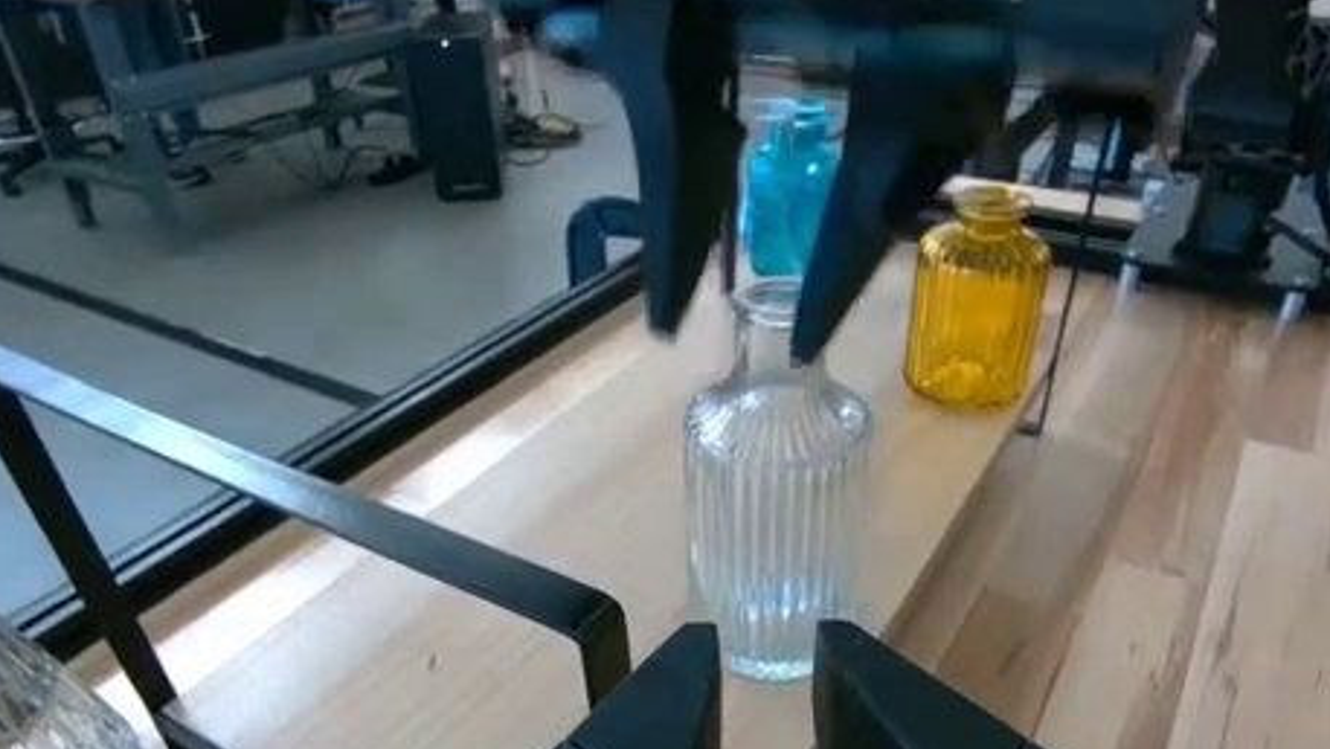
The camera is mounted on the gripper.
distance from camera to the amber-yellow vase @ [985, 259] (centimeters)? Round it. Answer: approx. 43 cm
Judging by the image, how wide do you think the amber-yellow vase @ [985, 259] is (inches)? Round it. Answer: approx. 2 in
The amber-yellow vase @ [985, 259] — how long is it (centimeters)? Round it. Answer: approx. 10 cm
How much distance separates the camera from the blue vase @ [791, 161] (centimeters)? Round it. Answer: approx. 63 cm
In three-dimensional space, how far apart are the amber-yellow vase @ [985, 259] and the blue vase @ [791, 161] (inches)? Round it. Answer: approx. 10 in
